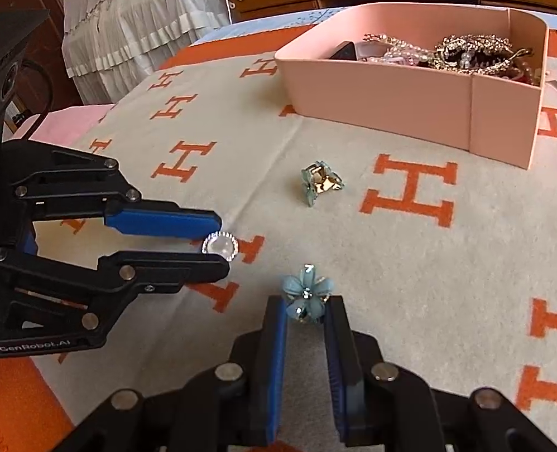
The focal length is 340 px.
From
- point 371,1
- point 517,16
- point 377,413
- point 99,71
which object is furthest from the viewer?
point 99,71

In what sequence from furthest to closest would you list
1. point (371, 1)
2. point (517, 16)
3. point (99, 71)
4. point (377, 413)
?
point (99, 71)
point (371, 1)
point (517, 16)
point (377, 413)

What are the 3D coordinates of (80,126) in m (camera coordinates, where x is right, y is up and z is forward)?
(-0.604, 0.293, 0.873)

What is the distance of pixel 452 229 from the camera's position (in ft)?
0.454

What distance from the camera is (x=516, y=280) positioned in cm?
11.2

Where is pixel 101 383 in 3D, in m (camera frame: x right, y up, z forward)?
(-0.093, -0.082, 0.147)

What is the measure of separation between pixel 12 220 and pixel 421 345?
0.185 m

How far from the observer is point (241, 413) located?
0.244 feet

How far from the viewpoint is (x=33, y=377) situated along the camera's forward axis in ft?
0.540

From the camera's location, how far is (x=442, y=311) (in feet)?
0.386

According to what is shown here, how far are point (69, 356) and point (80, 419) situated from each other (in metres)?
0.043

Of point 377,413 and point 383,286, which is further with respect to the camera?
point 383,286

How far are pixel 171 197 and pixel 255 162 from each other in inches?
2.52

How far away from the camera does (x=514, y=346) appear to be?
97 mm

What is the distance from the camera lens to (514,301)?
10.7 centimetres

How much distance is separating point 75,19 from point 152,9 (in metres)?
0.967

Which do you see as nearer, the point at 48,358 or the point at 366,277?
the point at 366,277

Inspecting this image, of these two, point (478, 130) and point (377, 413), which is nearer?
point (377, 413)

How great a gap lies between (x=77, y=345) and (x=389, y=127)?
197 mm

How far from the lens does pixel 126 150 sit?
0.310 meters

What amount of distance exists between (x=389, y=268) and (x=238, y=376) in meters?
0.085

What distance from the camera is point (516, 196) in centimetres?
13.5

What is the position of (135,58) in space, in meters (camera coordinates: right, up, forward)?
(-0.689, 0.779, 1.368)
